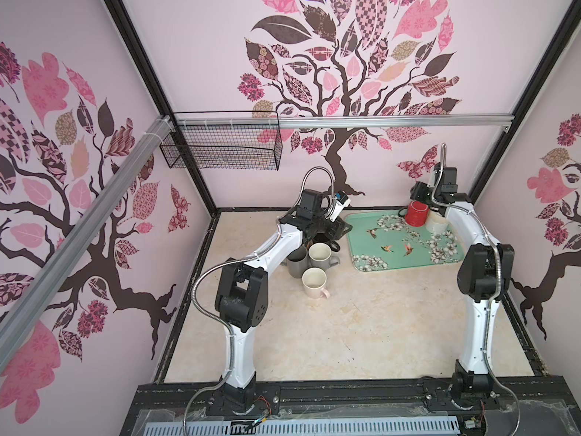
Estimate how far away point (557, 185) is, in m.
0.799
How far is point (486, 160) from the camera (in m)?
1.097
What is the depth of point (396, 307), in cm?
93.6
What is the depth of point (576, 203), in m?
0.736
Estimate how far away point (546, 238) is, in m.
0.835
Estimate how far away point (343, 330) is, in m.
0.885
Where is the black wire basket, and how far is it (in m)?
(258, 135), 0.954 m
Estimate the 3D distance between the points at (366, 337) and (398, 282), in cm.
24.5
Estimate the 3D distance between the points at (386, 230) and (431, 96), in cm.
52.1
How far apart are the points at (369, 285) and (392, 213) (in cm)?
38.3
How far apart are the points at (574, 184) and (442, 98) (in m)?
0.468
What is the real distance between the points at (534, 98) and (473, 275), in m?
0.688
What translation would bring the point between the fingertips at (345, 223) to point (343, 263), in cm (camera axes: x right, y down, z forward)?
-0.3, 15.1, 11.7
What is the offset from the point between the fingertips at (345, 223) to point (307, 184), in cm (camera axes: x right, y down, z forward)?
-11.7, -10.3, -18.4
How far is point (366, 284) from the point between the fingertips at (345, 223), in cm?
24.3
